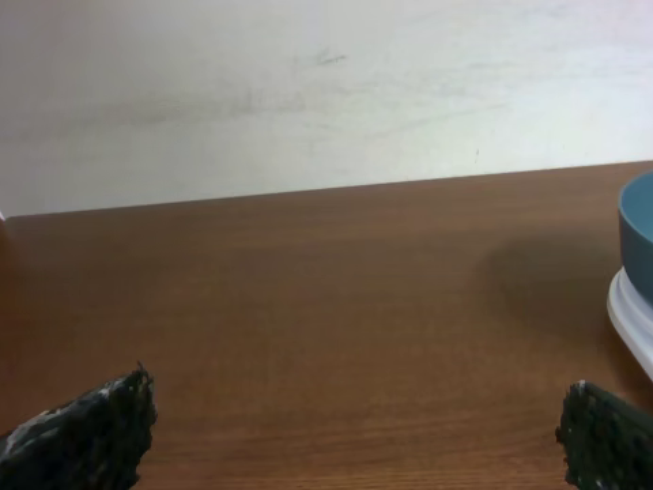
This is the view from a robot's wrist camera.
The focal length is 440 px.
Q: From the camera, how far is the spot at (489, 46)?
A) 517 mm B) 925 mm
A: A) 517 mm
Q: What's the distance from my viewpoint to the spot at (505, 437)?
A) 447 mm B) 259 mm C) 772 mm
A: B) 259 mm
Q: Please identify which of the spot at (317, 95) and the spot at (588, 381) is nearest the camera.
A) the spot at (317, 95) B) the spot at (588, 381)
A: B) the spot at (588, 381)
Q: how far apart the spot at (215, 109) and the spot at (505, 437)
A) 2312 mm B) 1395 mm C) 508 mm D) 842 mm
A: C) 508 mm
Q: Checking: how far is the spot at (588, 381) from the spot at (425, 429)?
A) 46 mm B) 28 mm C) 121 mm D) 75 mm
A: C) 121 mm
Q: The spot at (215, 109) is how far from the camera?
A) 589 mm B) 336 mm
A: A) 589 mm
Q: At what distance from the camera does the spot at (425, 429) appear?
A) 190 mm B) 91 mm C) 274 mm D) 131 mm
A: C) 274 mm
